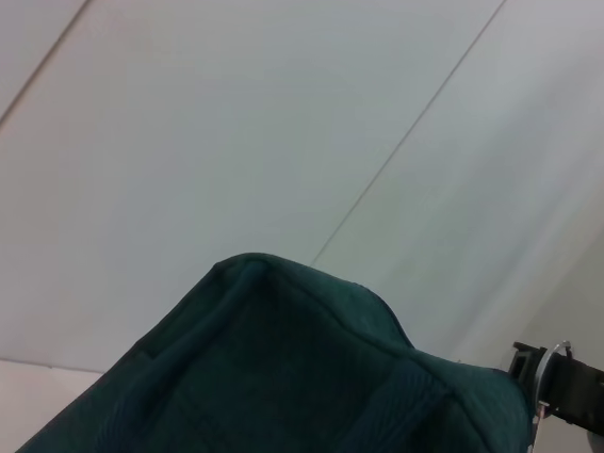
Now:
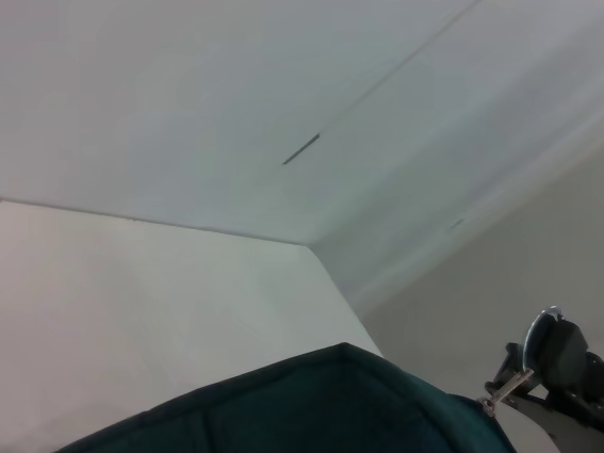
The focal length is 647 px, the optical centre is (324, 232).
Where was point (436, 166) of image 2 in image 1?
[418, 301]
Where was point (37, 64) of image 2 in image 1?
[85, 240]
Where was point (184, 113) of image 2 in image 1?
[195, 269]
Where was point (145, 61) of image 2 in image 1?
[161, 227]
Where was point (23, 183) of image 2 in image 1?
[76, 352]
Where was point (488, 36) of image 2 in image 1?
[419, 174]
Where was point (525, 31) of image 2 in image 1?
[448, 166]
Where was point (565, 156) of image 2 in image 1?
[537, 281]
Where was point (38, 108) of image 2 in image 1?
[86, 277]
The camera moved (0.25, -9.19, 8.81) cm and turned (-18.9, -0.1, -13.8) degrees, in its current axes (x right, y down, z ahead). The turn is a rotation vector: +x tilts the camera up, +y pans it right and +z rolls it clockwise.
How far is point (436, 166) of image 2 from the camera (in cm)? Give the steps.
Same point in image 1: (418, 301)
Lens distortion: small
Without the rotation = (418, 301) rotated by (18.9, 0.1, 13.8) degrees = (427, 108)
Disparity in y = 108 − 166 = -58 px
Pixels from centre = 108 − 232 = -124 px
Depth = (focal length × move down − pixels from centre × move ahead) / disparity = (647 × (-9.19) − (-124) × 8.81) / (-58) = (-5945.93 − (-1092.44)) / (-58) = -4853.49 / (-58) = 83.7 cm
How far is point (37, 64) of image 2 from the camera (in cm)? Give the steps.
Same point in image 1: (85, 240)
Lens distortion: small
Without the rotation = (85, 240) rotated by (18.9, 0.1, 13.8) degrees = (102, -41)
Disparity in y = -41 − 64 = -105 px
Pixels from centre = -41 − 232 = -273 px
Depth = (focal length × move down − pixels from centre × move ahead) / disparity = (647 × (-9.19) − (-273) × 8.81) / (-105) = (-5945.93 − (-2405.13)) / (-105) = -3540.8 / (-105) = 33.7 cm
